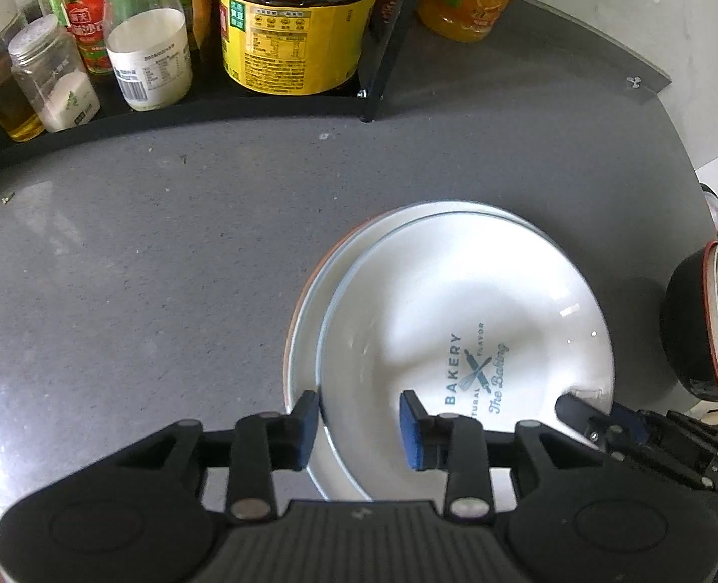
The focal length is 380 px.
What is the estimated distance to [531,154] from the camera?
0.985 feet

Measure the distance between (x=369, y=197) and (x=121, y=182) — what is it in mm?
176

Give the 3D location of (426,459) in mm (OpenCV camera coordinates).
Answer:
(21, 51, 105)

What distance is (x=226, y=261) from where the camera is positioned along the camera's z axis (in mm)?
218

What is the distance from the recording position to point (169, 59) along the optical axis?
0.19m

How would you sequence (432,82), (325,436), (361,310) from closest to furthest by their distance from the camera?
(325,436)
(361,310)
(432,82)

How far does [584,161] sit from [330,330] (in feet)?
1.08

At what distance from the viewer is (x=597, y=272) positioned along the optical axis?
0.28 meters

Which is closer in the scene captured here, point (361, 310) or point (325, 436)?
point (325, 436)

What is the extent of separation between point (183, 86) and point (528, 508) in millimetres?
297

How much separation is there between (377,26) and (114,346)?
0.35 metres

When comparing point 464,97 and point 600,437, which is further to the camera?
point 464,97

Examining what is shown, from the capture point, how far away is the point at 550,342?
0.20 m

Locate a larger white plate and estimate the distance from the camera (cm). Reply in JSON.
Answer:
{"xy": [310, 297], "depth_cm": 17.3}

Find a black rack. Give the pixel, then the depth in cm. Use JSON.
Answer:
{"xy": [380, 51], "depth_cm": 20.2}

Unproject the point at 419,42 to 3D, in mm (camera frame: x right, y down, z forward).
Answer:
(60, -250, 310)

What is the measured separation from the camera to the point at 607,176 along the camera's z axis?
32.6 centimetres

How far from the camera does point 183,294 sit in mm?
208

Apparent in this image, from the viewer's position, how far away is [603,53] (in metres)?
0.39
